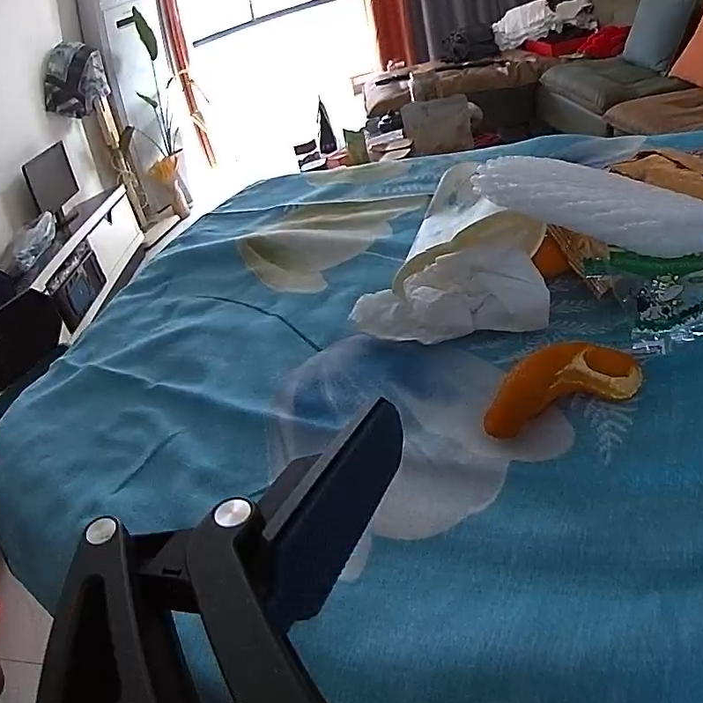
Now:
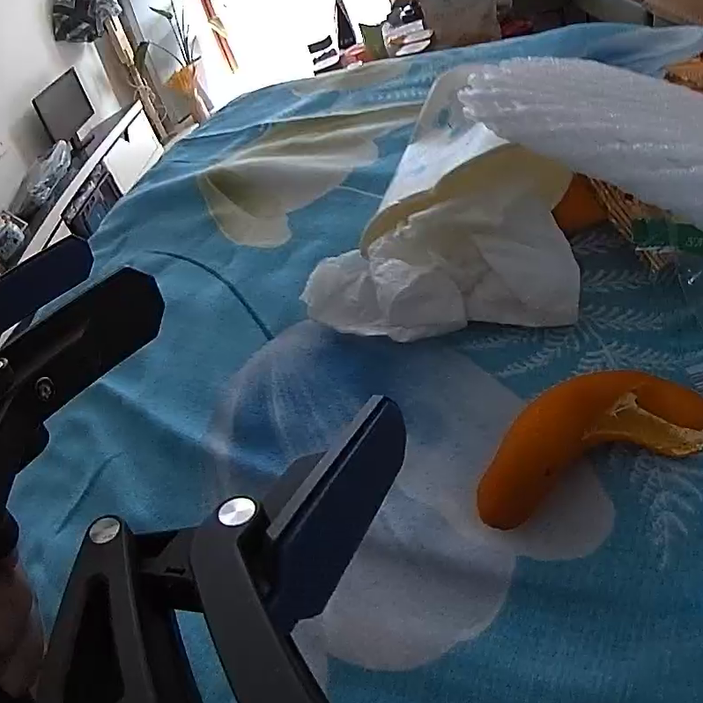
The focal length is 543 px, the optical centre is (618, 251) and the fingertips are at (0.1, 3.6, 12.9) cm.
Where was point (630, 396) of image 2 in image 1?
[581, 358]
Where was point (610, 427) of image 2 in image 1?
[569, 377]
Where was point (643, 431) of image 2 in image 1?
[591, 382]
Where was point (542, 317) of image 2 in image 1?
[524, 325]
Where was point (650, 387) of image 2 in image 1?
[593, 352]
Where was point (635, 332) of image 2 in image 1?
[586, 332]
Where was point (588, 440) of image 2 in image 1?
[555, 388]
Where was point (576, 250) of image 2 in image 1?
[548, 285]
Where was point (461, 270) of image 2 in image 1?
[469, 297]
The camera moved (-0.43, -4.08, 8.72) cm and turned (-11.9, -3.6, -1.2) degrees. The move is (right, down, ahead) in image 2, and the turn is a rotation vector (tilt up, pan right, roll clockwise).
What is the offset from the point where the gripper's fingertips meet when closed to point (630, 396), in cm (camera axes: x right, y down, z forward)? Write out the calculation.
In image 1: (581, 358)
Lens distortion: small
Without the rotation = (581, 358) rotated by (11.9, 3.6, 1.2) degrees = (615, 243)
Shift in y = 243 − 396 = -153 px
Pixels from centre = 243 − 251 = -8 px
Depth = (focal length × move down − pixels from centre × move ahead) ÷ shift = (543 × (-4.08) − (-8) × 8.72) ÷ (-153) = (-2215.44 − (-69.76)) ÷ (-153) = -2145.68 ÷ (-153) = 14.0 cm
Right of the camera = (x − centre x) × depth ÷ focal length = (630 − 618) × 14.0 ÷ 543 = 0.3 cm
Down from the camera = (y − centre y) × depth ÷ focal length = (396 − 251) × 14.0 ÷ 543 = 3.7 cm
From the fingertips = (right, down, depth) − fingertips = (0.3, 3.7, 14.0) − (0.1, 3.6, 12.9) = (0.2, 0.1, 1.1) cm
Between the fingers? maybe
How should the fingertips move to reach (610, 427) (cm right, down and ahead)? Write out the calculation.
In image 1: (569, 377)
Lens distortion: small
Without the rotation = (569, 377) rotated by (11.9, 3.6, 1.2) degrees = (603, 261)
Shift in y = 261 − 427 = -166 px
Pixels from centre = 261 − 251 = 10 px
Depth = (focal length × move down − pixels from centre × move ahead) ÷ shift = (543 × (-4.08) − 10 × 8.72) ÷ (-166) = (-2215.44 − 87.2) ÷ (-166) = -2302.64 ÷ (-166) = 13.9 cm
Right of the camera ≈ -0.2 cm
Down from the camera ≈ 4.7 cm
From the fingertips = (right, down, depth) − fingertips = (-0.2, 4.7, 13.9) − (0.1, 3.6, 12.9) = (-0.3, 1.1, 1.0) cm
Between the fingers? maybe
